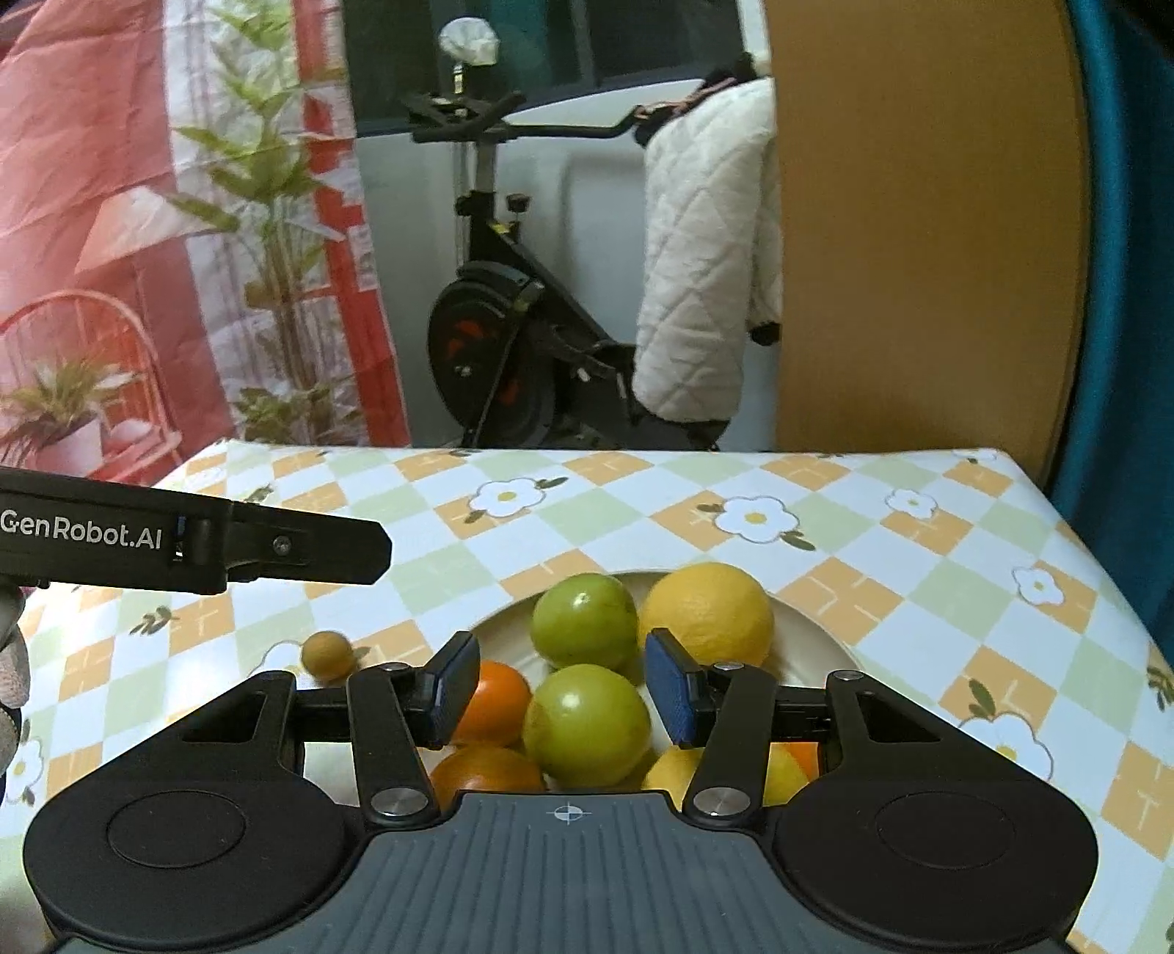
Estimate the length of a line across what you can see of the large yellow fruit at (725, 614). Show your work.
Real size ≈ 5.5 cm
Endpoints: (639, 614), (772, 614)
Apparent size = 772 - 639 = 133 px
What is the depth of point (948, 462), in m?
0.383
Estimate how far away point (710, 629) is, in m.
0.199
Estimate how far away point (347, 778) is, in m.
0.204
